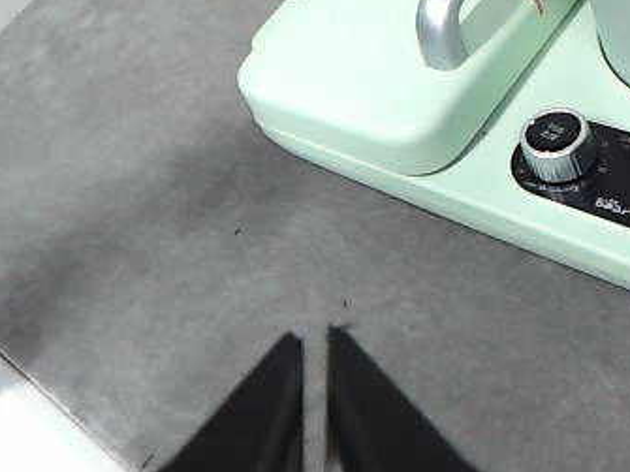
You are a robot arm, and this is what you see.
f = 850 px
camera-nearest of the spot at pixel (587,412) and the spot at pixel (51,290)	the spot at pixel (587,412)
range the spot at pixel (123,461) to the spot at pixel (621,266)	29.8 cm
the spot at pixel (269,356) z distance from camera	12.2 cm
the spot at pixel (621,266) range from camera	38.1 cm
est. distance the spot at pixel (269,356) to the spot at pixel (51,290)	52.9 cm
